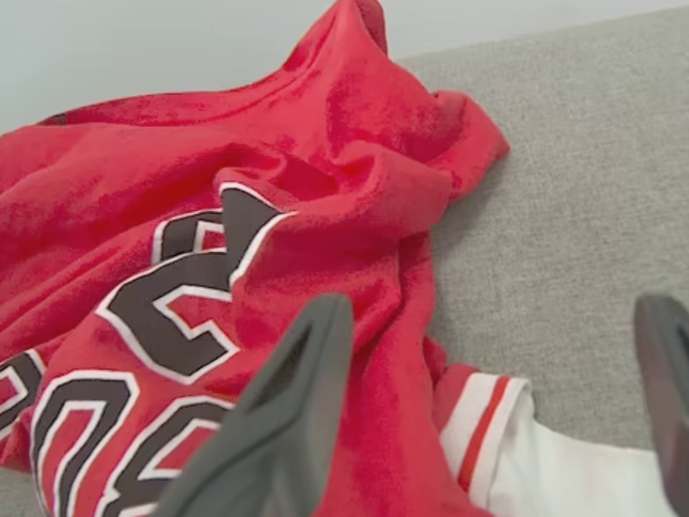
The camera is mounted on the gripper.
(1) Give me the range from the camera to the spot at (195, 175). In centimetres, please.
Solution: The distance from the camera to the spot at (195, 175) is 28.2 centimetres.
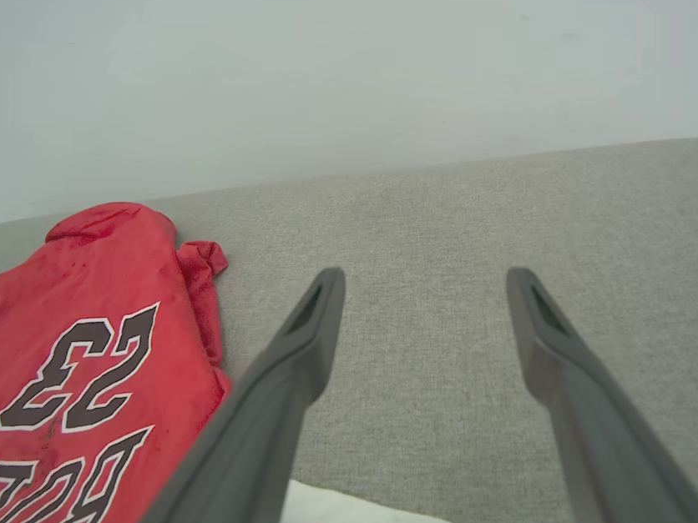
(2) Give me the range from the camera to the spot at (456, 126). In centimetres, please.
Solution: The distance from the camera to the spot at (456, 126) is 56.4 centimetres.
